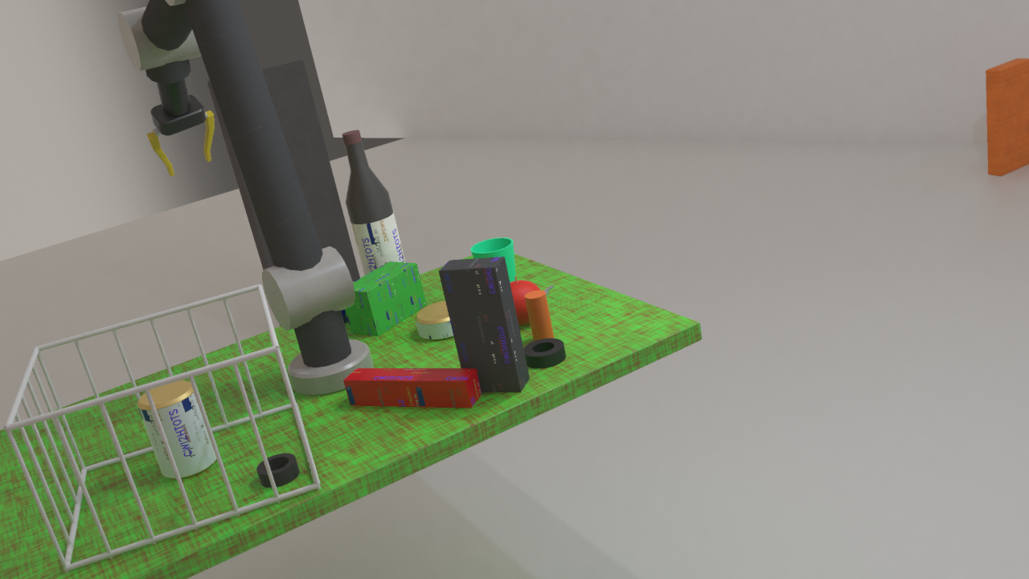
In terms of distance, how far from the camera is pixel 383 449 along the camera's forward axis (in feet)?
4.165

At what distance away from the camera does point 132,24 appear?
156.1 cm

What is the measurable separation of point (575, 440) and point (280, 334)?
95.8 centimetres

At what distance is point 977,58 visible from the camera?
12.860 feet

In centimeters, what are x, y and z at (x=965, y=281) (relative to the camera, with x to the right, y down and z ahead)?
(128.8, -2.2, 286.4)

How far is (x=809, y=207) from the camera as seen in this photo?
3.708 meters

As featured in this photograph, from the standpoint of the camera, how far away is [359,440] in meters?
1.306

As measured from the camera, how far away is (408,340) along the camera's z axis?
159.0 cm

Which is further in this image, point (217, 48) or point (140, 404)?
point (217, 48)

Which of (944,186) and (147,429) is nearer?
(147,429)

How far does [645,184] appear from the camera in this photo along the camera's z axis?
4390 millimetres

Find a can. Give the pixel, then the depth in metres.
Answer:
(178, 429), 1.273 metres

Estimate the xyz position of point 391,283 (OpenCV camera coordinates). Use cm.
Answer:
(-20.1, -1.0, 164.7)

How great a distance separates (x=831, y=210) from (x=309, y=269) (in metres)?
2.648

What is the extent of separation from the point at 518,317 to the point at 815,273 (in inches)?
72.70

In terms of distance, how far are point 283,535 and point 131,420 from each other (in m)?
0.879

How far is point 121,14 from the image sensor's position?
61.95 inches

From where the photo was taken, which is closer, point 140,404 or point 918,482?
point 140,404
